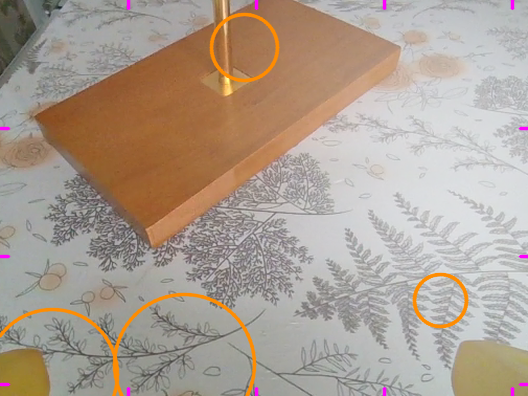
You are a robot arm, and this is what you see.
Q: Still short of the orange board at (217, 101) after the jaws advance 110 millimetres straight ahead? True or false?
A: true
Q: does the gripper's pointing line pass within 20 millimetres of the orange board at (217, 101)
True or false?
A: false
